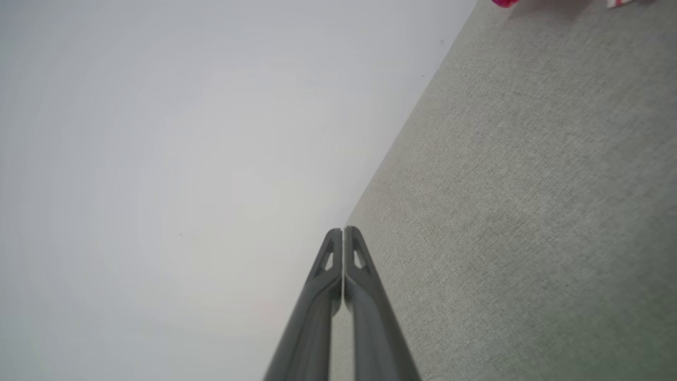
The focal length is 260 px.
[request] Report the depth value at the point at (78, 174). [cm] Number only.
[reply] 45.5
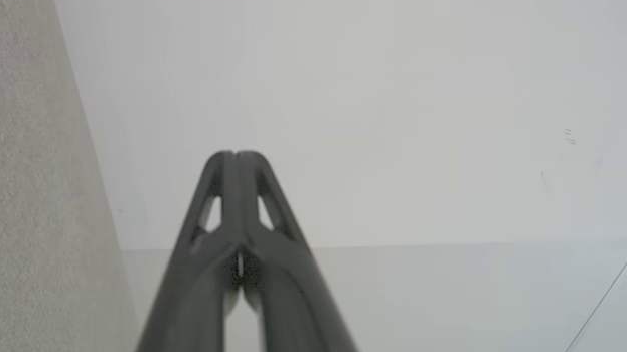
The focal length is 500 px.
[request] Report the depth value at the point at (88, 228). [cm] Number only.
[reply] 44.7
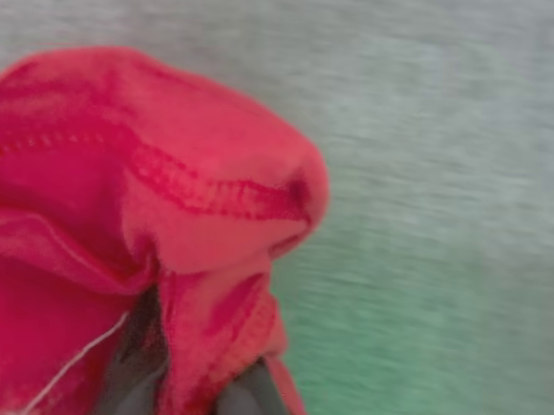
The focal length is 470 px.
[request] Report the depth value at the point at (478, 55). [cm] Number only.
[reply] 12.4
